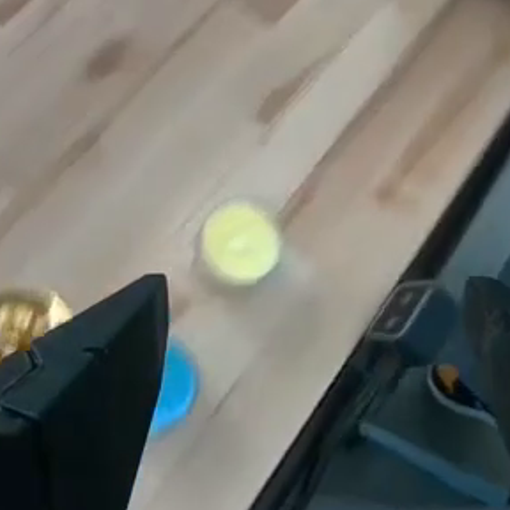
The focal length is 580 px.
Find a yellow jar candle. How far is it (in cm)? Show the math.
Pixel: (239, 245)
Edges: (240, 200), (240, 284)
Apparent span = 284 - 200 = 84 px
True span: about 5.0 cm
Depth = focal length * true span / apparent span = 580 * 5.0 / 84 = 34.5 cm
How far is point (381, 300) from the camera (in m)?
0.395
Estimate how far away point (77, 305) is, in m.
0.347
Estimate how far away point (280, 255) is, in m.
0.385
